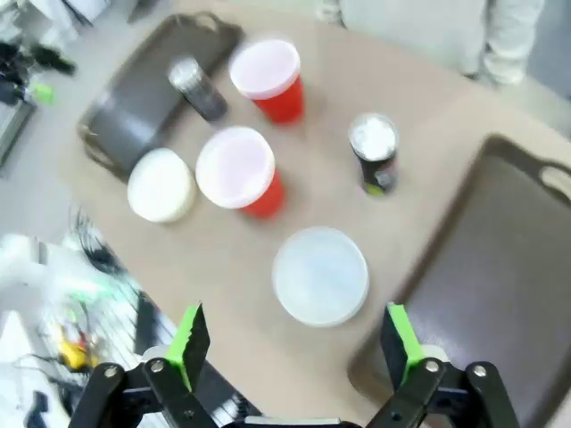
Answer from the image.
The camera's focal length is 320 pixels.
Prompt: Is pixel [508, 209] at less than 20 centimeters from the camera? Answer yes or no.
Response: No

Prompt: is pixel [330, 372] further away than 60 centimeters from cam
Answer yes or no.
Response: No

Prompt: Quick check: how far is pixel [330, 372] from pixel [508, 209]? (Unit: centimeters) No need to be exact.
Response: About 32 centimeters

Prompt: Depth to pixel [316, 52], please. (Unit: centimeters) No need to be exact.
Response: About 52 centimeters

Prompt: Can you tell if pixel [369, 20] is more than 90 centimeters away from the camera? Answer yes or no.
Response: No

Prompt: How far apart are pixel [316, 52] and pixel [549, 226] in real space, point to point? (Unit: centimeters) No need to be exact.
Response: About 47 centimeters

